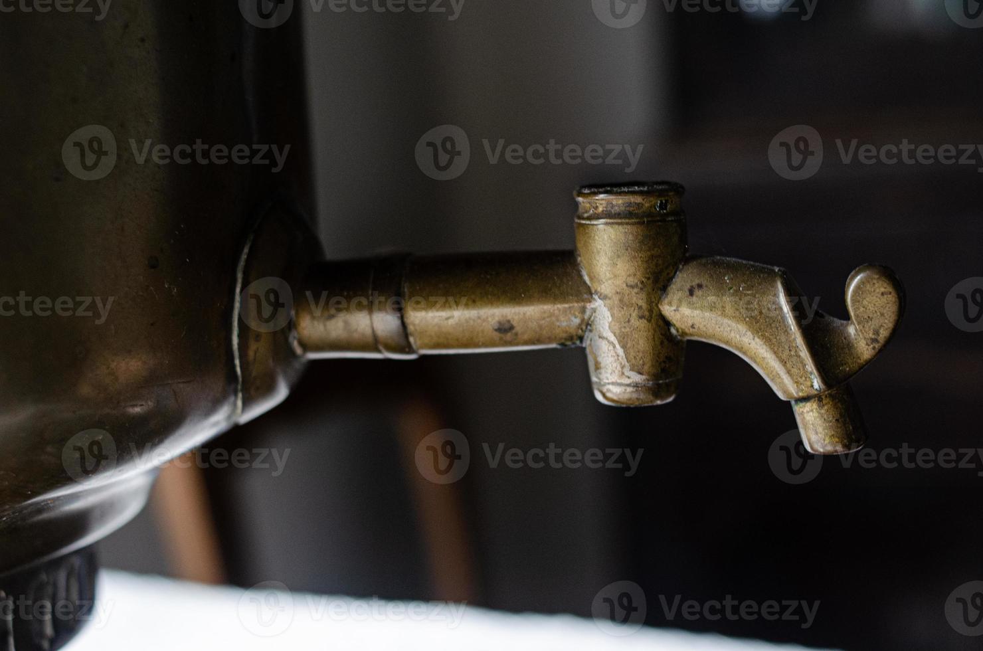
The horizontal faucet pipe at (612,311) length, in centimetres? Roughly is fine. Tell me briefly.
The longest side of the horizontal faucet pipe at (612,311) is approximately 13 centimetres.
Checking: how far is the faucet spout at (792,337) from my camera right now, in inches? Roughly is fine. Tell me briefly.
The camera is separated from the faucet spout at (792,337) by 11 inches.
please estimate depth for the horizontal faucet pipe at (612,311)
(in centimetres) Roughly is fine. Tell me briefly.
The horizontal faucet pipe at (612,311) lies at roughly 31 centimetres from the camera.
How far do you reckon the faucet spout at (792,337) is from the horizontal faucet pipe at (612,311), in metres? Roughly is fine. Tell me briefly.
The faucet spout at (792,337) and the horizontal faucet pipe at (612,311) are 0.04 metres apart.
